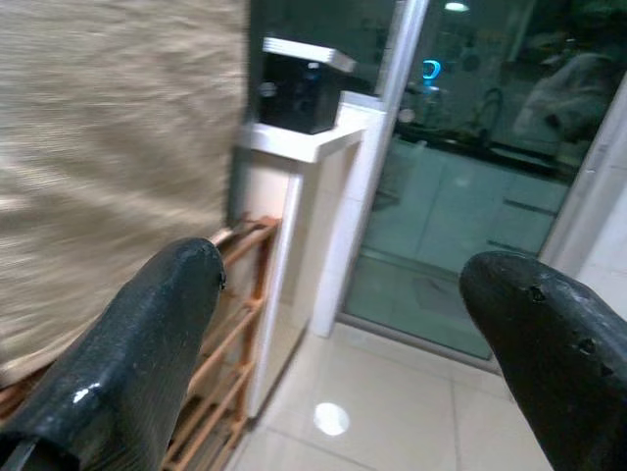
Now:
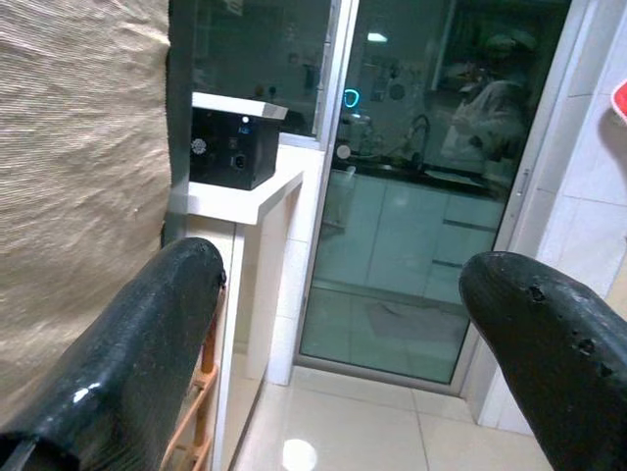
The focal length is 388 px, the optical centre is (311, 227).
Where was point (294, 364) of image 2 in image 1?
[336, 320]
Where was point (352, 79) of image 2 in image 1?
[426, 48]
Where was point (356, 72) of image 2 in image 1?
[430, 40]
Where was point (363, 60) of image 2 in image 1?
[439, 28]
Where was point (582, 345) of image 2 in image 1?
on the gripper
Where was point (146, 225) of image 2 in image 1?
[219, 138]
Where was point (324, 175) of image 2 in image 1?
[385, 136]
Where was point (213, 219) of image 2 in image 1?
[274, 156]
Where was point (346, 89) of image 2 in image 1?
[420, 56]
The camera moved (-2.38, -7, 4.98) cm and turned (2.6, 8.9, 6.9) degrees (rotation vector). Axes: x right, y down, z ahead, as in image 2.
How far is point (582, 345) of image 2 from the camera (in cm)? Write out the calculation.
Match in image 1: it moves with the camera, so can't triangulate
Depth ≈ 6.4 cm
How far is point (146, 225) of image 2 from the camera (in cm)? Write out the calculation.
Match in image 1: (219, 138)
Lens distortion: small
With the camera's turn undone = (219, 138) rotated by (-2.6, -8.9, -6.9) degrees = (144, 168)
Parallax in y = 168 − 225 = -57 px
Pixels from centre = 168 − 227 = -59 px
Depth = (focal length × move down − pixels from centre × move ahead) / parallax = (388 × (-7) − (-59) × 4.98) / (-57) = (-2716 − (-293.82)) / (-57) = -2422.18 / (-57) = 42.5 cm
